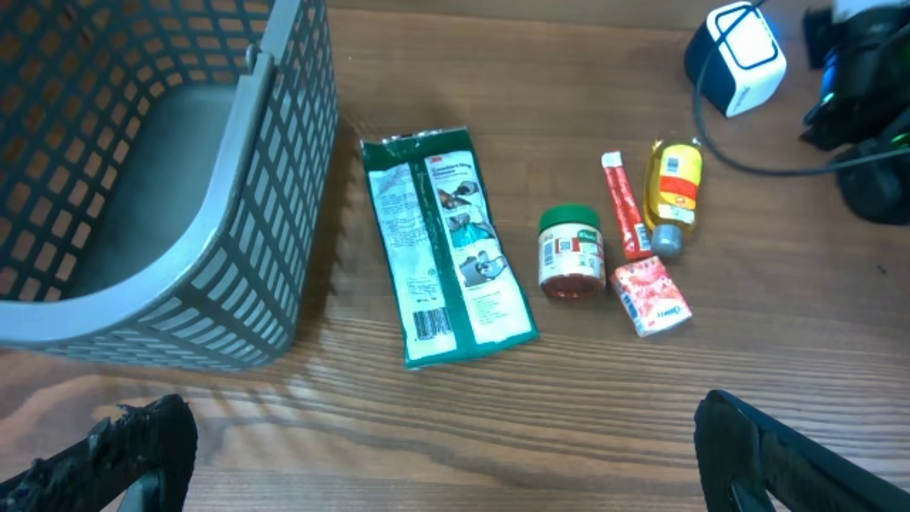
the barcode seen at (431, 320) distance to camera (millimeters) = 474
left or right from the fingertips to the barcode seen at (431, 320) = left
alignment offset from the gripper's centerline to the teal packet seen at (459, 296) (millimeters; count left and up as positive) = -4, -180
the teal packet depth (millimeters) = 488
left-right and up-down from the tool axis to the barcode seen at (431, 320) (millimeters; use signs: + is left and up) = 26, -195
